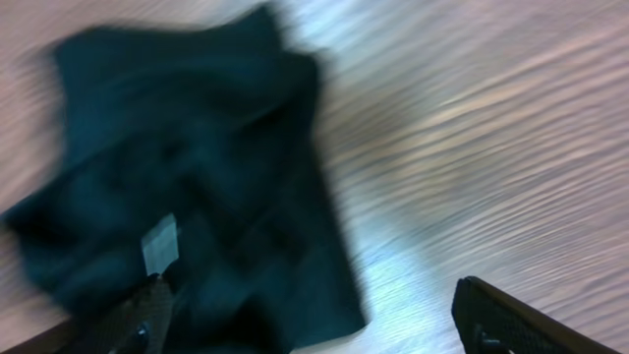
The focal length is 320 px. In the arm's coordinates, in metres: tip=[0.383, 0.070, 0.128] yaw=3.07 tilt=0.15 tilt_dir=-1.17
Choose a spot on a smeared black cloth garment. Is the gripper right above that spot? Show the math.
Smeared black cloth garment: pixel (191, 104)
Where the gripper would land: (326, 168)
Error right in the picture ≈ -0.094 m
Error up in the picture ≈ 0.043 m
Picture right, in the arm's axes = (cos(yaw), sin(yaw)) = (cos(3.07), sin(3.07)) = (-0.997, 0.072)
Picture up, in the arm's axes = (-sin(yaw), cos(yaw)) = (-0.072, -0.997)
Move = error right · picture right + error up · picture up = -0.094 · (-0.997, 0.072) + 0.043 · (-0.072, -0.997) = (0.091, -0.050) m
New position = tip + move = (0.383, 0.070) + (0.091, -0.050) = (0.474, 0.020) m
Distance to move = √(0.091² + (-0.050)²) = 0.104 m
Lined up (within 0.02 m)? 0.104 ≥ 0.02, so no
